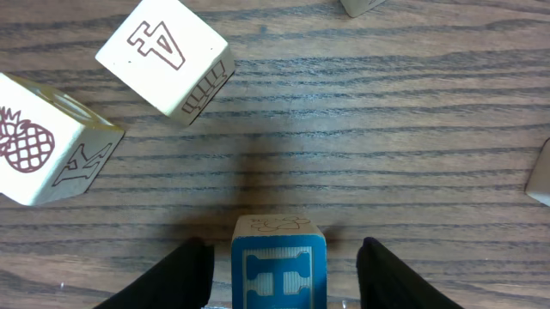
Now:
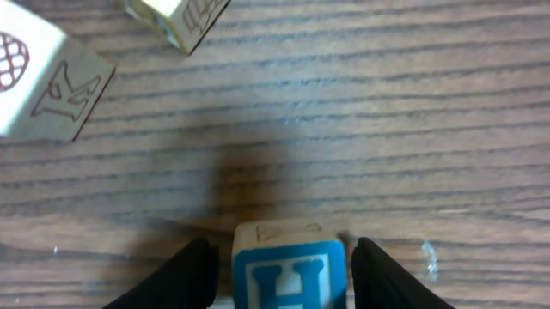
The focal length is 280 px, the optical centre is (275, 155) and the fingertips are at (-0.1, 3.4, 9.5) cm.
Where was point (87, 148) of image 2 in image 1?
[96, 200]
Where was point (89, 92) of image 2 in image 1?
[101, 156]
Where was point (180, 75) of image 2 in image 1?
[179, 141]
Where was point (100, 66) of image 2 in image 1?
[111, 136]
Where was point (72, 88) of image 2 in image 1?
[87, 158]
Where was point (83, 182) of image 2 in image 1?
[91, 228]
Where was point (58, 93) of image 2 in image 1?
[74, 166]
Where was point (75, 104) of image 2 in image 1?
[88, 168]
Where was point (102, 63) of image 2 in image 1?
[114, 133]
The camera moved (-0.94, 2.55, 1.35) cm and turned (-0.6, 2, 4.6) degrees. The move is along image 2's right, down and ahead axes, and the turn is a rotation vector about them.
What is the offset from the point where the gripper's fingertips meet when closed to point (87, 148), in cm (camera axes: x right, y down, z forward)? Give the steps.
Same point in image 1: (96, 200)
Lens distortion: small
Without the rotation = (96, 200) rotated by (0.6, -2, -4.6) degrees = (86, 213)
Parallax in y = 213 - 148 = 65 px
Pixels from centre = 213 - 155 = 58 px
Depth = (focal length · move down - pixels from centre · move ahead) / parallax = (280 · 2.55 - 58 · 1.35) / 65 = (714 - 78.3) / 65 = 635.7 / 65 = 9.8 cm
Right of the camera = (x - centre x) · depth / focal length = (87 - 275) · 9.8 / 280 = -6.6 cm
Down from the camera = (y - centre y) · depth / focal length = (148 - 155) · 9.8 / 280 = -0.2 cm
From the fingertips = (right, down, depth) - fingertips = (-6.6, -0.2, 9.8) - (-0.1, 3.4, 9.5) = (-6.5, -3.6, 0.3) cm
Between the fingers? no
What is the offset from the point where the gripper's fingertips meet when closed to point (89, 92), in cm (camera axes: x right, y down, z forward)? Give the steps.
Same point in image 1: (101, 156)
Lens distortion: small
Without the rotation = (101, 156) rotated by (0.6, -2, -4.6) degrees = (88, 168)
Parallax in y = 168 - 92 = 76 px
Pixels from centre = 168 - 155 = 13 px
Depth = (focal length · move down - pixels from centre · move ahead) / parallax = (280 · 2.55 - 13 · 1.35) / 76 = (714 - 17.55) / 76 = 696.45 / 76 = 9.2 cm
Right of the camera = (x - centre x) · depth / focal length = (89 - 275) · 9.2 / 280 = -6.1 cm
Down from the camera = (y - centre y) · depth / focal length = (92 - 155) · 9.2 / 280 = -2.1 cm
From the fingertips = (right, down, depth) - fingertips = (-6.1, -2.1, 9.2) - (-0.1, 3.4, 9.5) = (-6.0, -5.5, -0.3) cm
Between the fingers? no
